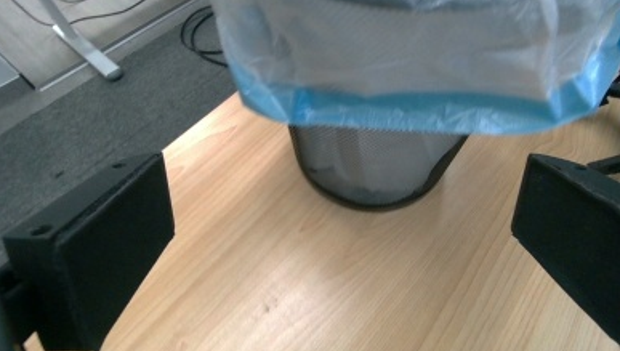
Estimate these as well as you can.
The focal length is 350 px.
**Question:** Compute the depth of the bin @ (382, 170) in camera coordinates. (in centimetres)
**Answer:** 31.6 centimetres

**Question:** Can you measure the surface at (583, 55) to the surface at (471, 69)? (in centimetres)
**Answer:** 5.1 centimetres

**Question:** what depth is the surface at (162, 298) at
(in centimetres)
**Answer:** 35.1 centimetres

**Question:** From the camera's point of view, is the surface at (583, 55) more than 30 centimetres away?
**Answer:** No

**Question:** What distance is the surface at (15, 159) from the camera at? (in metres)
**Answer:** 1.262 metres

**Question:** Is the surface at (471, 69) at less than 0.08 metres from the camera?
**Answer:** No

